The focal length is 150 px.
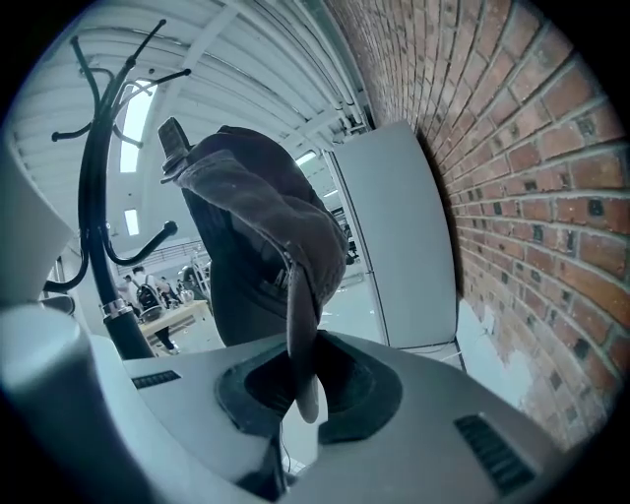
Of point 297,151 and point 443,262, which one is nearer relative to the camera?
point 443,262

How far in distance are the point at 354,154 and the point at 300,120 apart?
2.132 meters

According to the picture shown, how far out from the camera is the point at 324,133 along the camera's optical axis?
8.069ft

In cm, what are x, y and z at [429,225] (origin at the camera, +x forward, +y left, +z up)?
(69.9, -64.5, 16.3)

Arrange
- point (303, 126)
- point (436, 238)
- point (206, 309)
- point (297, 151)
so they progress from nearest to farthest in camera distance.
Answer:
point (436, 238) < point (206, 309) < point (303, 126) < point (297, 151)

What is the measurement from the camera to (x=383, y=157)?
0.714m

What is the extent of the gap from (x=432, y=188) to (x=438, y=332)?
0.944m

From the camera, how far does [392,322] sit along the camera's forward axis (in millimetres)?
918

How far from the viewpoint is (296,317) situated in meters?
0.084

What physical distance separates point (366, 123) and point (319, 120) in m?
0.826

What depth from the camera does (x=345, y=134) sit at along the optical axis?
2497mm

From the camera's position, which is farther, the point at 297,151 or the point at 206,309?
the point at 297,151

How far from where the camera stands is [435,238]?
2.289 ft

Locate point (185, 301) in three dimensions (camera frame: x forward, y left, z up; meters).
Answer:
(1.526, 1.691, -0.613)

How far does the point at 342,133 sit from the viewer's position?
2.520 meters

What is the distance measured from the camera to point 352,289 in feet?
8.539

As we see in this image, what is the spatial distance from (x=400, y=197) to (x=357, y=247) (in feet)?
1.282
